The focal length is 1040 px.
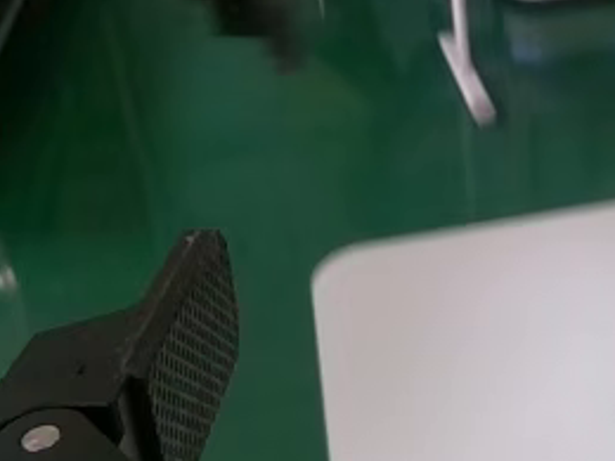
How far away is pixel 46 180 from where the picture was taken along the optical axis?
246.8cm

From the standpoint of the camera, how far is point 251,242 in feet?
7.052

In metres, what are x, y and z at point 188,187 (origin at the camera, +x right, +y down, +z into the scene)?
(-0.251, -0.095, 2.357)

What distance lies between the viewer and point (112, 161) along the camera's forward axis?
2.496 metres

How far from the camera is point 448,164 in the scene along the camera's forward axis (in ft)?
7.541

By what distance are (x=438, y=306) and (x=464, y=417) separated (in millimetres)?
130

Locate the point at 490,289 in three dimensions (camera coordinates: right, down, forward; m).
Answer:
(0.153, 0.049, 0.845)

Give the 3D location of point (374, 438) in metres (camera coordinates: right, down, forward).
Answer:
(0.050, 0.146, 0.732)

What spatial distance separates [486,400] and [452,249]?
0.190 metres

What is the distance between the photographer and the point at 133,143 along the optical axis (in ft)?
8.381

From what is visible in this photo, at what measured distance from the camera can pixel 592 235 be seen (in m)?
0.885

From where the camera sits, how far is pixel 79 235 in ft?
7.421

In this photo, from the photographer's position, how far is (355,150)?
239.1 centimetres

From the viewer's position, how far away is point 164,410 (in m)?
0.123
